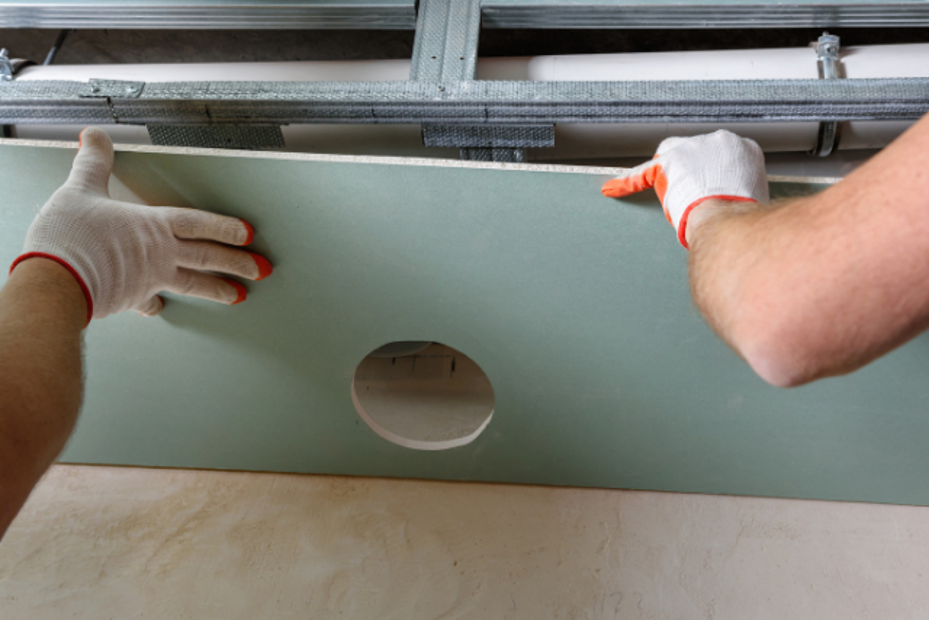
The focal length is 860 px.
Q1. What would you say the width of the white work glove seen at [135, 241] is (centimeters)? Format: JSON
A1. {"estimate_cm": 9.4}

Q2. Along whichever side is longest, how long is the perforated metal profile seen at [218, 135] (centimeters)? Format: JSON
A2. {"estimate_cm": 11.9}

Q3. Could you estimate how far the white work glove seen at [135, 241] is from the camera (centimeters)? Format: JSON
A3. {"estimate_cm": 70.1}

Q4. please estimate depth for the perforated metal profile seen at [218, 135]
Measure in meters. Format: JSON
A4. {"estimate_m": 0.753}

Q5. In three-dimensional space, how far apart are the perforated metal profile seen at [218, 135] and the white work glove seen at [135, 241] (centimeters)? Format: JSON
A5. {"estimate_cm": 12.2}

